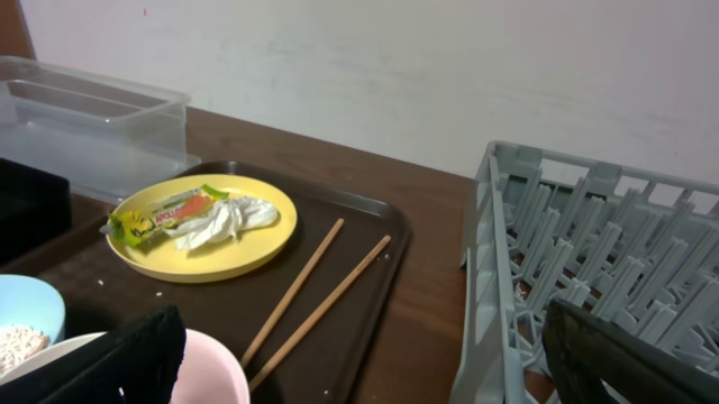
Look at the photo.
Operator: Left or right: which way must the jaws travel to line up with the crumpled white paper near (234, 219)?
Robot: left
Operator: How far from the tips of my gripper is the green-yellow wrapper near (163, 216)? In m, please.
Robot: 0.361 metres
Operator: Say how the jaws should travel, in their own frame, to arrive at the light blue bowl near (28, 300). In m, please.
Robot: left: 0.225 metres, down: 0.094 metres, forward: 0.123 metres
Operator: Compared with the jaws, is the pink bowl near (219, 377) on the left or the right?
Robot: left
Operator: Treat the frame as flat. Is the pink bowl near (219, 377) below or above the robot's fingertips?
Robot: below
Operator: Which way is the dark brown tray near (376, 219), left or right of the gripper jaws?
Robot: right
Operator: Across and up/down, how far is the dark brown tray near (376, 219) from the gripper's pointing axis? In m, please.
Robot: right: 0.023 metres, down: 0.139 metres
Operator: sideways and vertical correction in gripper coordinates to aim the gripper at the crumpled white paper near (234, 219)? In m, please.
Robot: left: 0.128 metres, down: 0.103 metres
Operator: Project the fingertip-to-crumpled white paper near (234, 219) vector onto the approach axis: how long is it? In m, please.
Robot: 0.261 metres
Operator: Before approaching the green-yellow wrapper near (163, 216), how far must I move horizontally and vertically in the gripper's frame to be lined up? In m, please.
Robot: left: 0.209 metres, down: 0.106 metres
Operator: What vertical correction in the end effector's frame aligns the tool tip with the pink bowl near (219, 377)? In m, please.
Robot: down: 0.108 metres
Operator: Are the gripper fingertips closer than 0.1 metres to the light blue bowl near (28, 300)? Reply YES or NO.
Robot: NO
